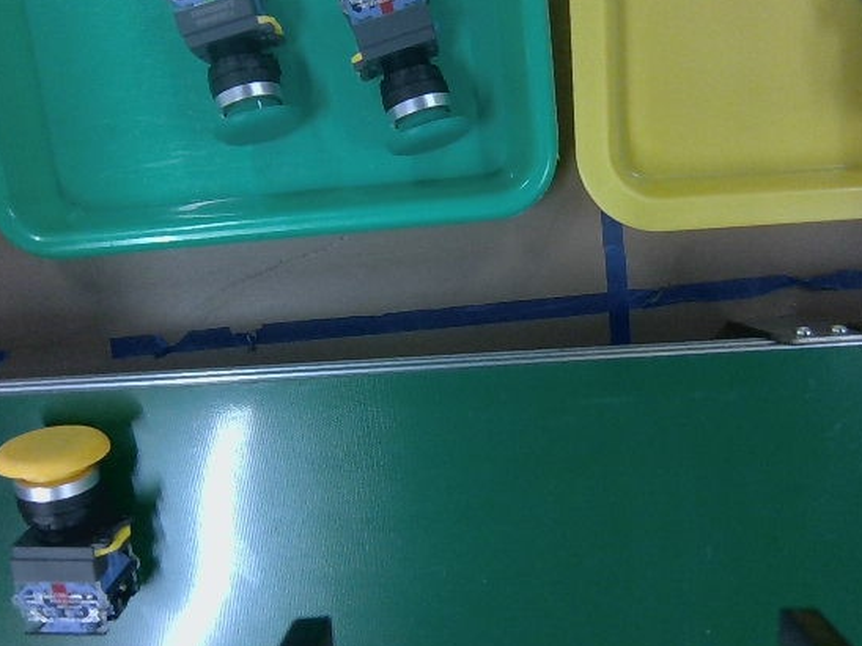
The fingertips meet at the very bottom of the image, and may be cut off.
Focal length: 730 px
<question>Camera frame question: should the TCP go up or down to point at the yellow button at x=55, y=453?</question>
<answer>To face the yellow button at x=55, y=453 head-on, the arm should shift in its camera frame up.</answer>
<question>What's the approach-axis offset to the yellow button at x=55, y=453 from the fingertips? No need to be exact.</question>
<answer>Counting only the direction the gripper points, the yellow button at x=55, y=453 is ahead of the jaw tips by 121 millimeters.</answer>
